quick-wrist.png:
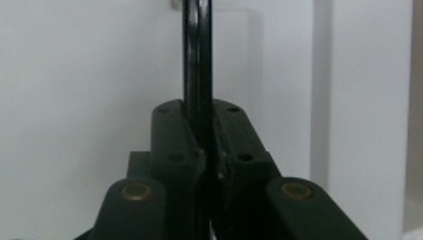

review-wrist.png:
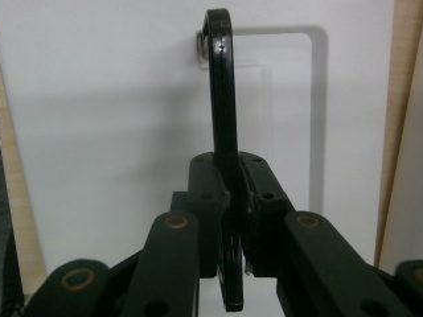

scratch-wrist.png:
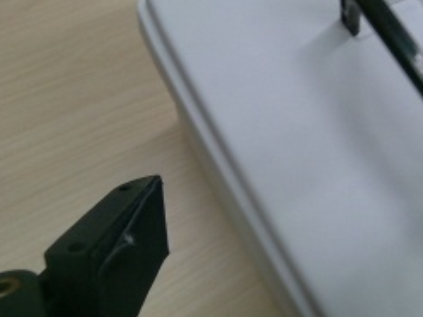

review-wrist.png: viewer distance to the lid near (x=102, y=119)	13.8 cm.
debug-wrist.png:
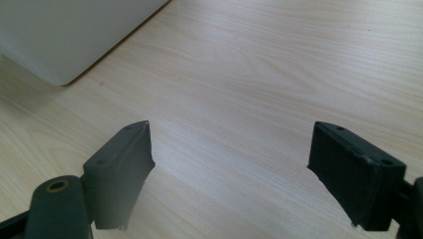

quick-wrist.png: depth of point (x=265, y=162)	8.1 cm.
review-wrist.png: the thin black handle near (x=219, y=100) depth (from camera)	8.9 cm.
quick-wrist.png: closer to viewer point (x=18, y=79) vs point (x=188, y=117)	Point (x=188, y=117).
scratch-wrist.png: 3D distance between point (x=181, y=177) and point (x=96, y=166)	6.3 cm.
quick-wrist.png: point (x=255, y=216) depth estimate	8.2 cm.
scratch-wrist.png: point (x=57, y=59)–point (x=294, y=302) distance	26.9 cm.
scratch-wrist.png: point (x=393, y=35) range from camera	14.5 cm.
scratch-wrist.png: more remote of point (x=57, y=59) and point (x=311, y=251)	Point (x=57, y=59).
